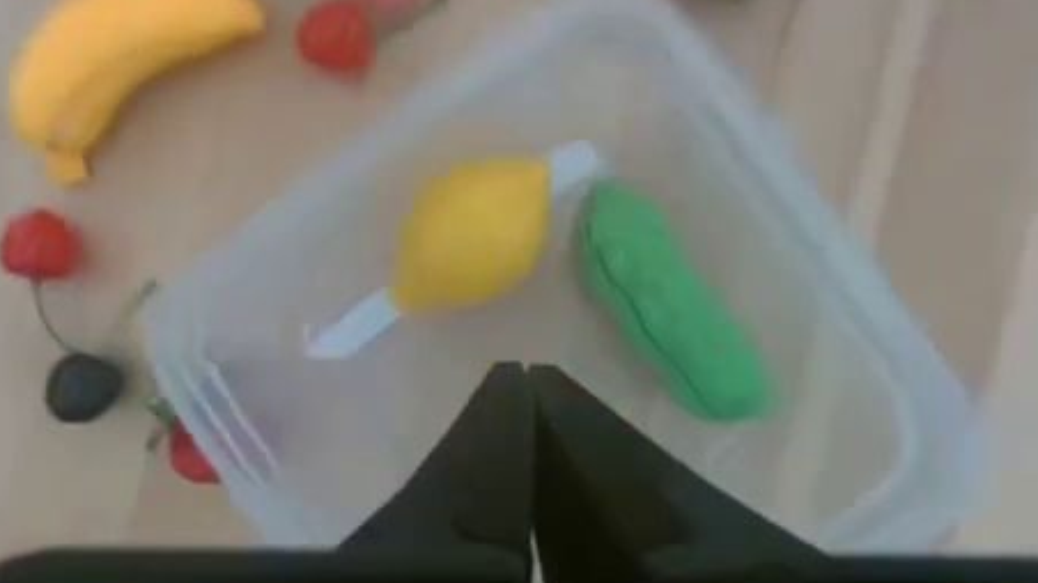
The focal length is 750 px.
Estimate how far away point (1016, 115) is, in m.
0.25
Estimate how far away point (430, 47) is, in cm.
26.2
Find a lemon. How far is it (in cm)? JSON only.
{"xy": [469, 230], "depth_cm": 22.0}
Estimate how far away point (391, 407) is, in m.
0.26
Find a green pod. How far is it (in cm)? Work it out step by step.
Pixel: (669, 308)
Edges: (587, 196), (745, 419)
Size in pixels = sqrt((745 - 587)^2 + (419 - 196)^2) = 273 px
Actual size ≈ 8.6 cm
Distance from the camera = focal length * actual size / size in pixels = 750 * 8.6 / 273 = 23.6 cm
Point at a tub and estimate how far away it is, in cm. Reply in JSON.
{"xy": [910, 423], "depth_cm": 25.3}
